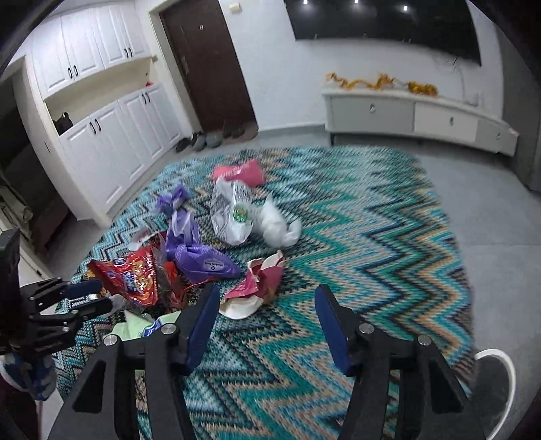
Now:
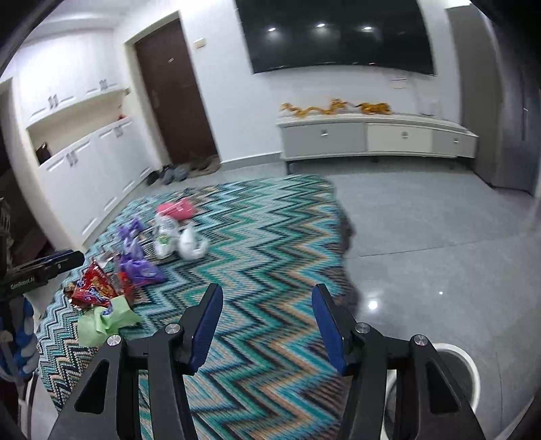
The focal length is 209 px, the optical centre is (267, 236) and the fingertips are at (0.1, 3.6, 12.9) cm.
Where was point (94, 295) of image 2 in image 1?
[132, 289]
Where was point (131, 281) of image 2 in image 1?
[184, 276]
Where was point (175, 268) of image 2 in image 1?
[252, 257]
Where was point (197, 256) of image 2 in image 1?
[289, 242]
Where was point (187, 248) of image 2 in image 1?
[278, 230]
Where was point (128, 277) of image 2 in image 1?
[180, 270]
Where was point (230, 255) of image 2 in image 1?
[336, 244]
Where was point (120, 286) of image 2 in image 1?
[167, 282]
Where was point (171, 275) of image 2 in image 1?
[246, 267]
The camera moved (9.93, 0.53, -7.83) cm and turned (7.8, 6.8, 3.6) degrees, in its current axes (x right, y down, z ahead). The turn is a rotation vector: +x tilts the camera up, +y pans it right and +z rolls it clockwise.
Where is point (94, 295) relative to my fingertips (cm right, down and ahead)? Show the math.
Same point in image 1: (132, 289)
Lens distortion: too large to triangulate
Depth ≈ 20.9 cm
Right of the camera ≈ -24.5 cm
Down from the camera ≈ 8.4 cm
From the fingertips = (right, down, depth) - fingertips = (-24.5, 8.4, 20.9) - (0.1, 3.6, 12.9) = (-24.6, 4.8, 8.0) cm
If I closed now, would that point be between the fingertips? no
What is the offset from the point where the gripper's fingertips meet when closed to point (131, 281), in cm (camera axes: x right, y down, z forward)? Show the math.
Same point in image 1: (184, 276)
Lens distortion: too large to triangulate
Depth ≈ 25.9 cm
Right of the camera ≈ -20.4 cm
Down from the camera ≈ 6.7 cm
From the fingertips = (right, down, depth) - fingertips = (-20.4, 6.7, 25.9) - (0.1, 3.6, 12.9) = (-20.5, 3.1, 13.0) cm
If I closed now, would that point be between the fingertips? no
